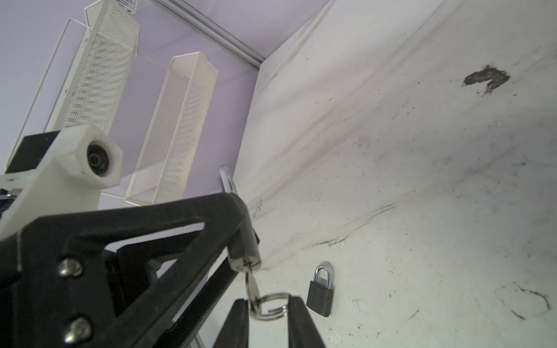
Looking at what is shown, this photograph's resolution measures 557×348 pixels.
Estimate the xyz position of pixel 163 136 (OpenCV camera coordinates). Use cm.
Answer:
(-28.1, -8.5, 54.3)

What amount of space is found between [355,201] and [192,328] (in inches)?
8.98

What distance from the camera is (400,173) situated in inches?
9.90

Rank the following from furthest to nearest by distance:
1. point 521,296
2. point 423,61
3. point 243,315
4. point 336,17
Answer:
point 336,17 > point 423,61 > point 521,296 > point 243,315

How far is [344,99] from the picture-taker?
1.163 ft

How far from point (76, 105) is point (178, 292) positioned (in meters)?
0.533

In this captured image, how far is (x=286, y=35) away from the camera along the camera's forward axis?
0.631 meters

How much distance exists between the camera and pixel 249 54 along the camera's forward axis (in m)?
0.710

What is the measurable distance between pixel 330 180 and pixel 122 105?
502 millimetres

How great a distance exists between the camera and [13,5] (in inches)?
16.49

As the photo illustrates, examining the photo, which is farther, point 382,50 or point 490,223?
point 382,50

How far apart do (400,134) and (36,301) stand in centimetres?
30.1

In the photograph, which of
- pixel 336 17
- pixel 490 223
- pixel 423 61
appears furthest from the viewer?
pixel 336 17

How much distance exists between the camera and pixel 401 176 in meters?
0.249

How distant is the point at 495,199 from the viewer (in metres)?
0.186

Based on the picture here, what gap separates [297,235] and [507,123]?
25.4 centimetres

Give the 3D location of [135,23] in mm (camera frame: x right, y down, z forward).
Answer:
(-278, -272, 431)

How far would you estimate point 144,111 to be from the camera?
0.543m

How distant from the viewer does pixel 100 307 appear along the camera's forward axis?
77mm

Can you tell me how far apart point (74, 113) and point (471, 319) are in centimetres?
63.8

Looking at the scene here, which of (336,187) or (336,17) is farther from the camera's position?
(336,17)

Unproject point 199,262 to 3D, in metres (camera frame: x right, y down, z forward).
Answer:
(-0.030, 0.031, 0.084)

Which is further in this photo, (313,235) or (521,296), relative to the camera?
(313,235)
